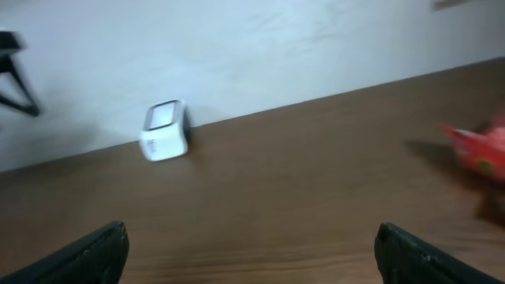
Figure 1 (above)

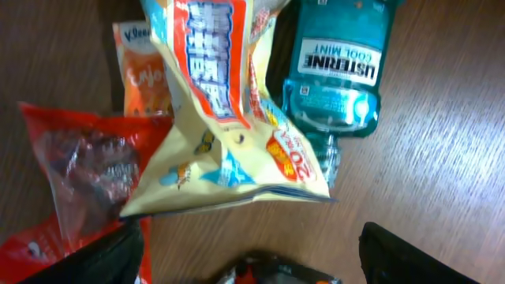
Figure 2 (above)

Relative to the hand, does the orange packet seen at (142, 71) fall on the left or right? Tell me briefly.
I'd say left.
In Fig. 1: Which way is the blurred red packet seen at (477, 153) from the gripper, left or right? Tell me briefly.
right
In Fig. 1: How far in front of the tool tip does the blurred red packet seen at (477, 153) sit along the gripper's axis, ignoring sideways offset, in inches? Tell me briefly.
Estimated 6.9 in.
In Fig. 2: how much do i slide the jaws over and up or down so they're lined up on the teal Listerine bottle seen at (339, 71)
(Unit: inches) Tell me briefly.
Jog 2.4 in to the right and 1.7 in up.
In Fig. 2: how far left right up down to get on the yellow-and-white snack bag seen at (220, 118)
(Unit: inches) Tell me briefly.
Slide 0.6 in to the left and 1.0 in up.
